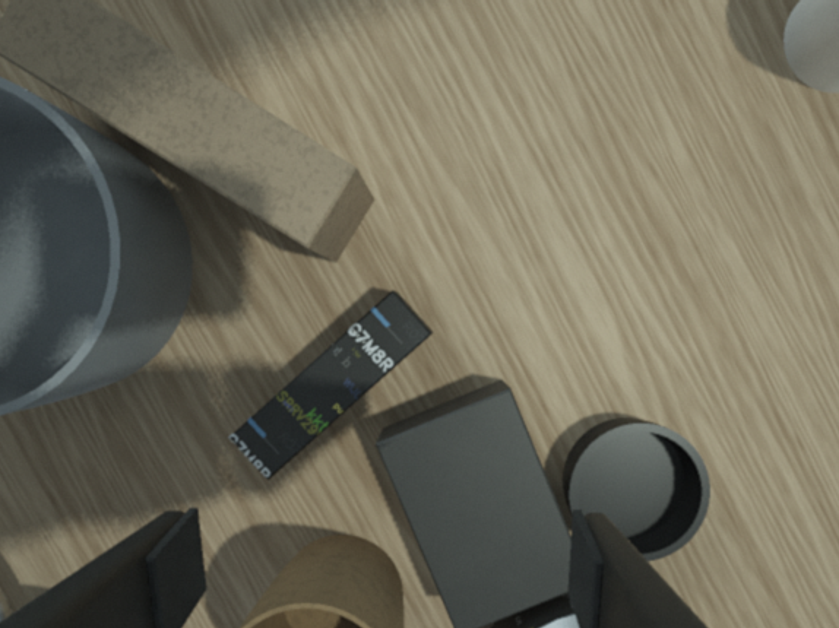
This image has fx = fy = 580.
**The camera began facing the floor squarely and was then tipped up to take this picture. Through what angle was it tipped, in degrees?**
2

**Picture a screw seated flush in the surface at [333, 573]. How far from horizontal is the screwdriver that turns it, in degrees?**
2

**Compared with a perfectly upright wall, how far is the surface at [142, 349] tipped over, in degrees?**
3

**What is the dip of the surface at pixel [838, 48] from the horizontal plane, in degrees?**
88

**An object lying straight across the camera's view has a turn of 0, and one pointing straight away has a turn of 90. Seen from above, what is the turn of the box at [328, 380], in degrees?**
42

